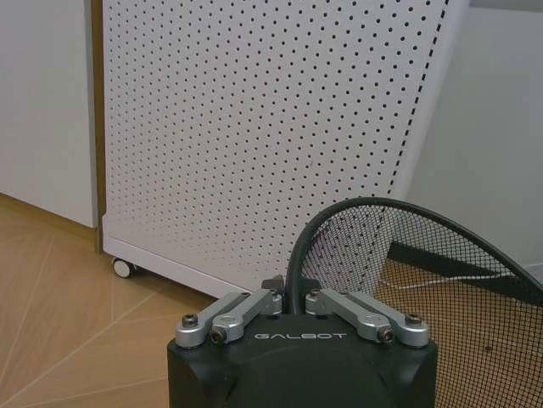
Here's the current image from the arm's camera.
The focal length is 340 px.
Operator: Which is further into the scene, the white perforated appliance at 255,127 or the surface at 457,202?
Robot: The surface at 457,202
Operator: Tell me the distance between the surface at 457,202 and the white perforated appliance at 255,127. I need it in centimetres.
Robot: 68.8 centimetres
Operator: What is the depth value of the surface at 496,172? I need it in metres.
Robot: 0.870 metres
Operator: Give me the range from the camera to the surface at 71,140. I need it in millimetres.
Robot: 715 millimetres
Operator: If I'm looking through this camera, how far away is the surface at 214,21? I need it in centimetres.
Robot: 49.0 centimetres
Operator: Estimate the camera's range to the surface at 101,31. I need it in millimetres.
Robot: 626 millimetres
